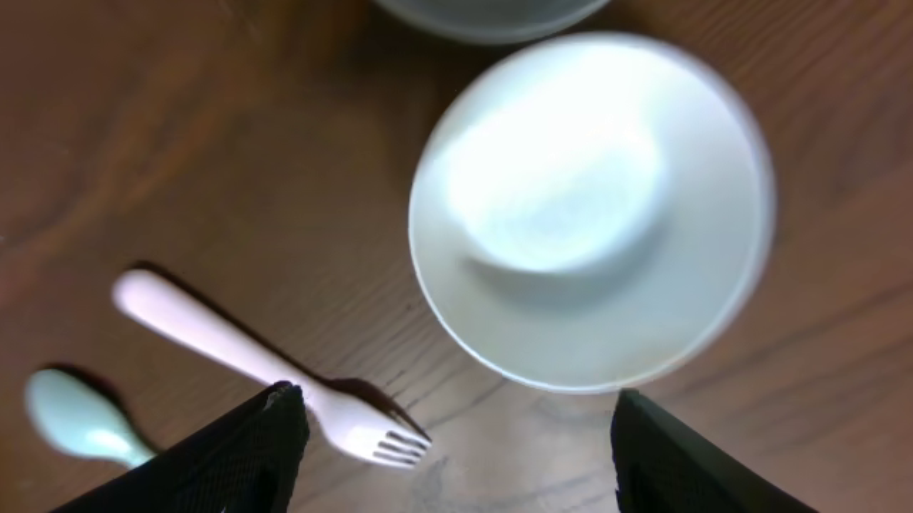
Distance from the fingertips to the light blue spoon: 9 in.
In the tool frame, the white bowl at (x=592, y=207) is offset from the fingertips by 2 in to the right, 0 in up and 5 in forward.
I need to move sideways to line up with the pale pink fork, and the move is 4 in to the left.
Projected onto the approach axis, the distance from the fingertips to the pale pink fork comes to 4 in.
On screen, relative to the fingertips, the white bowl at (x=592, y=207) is higher.
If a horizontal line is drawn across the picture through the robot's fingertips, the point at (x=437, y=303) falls above it.
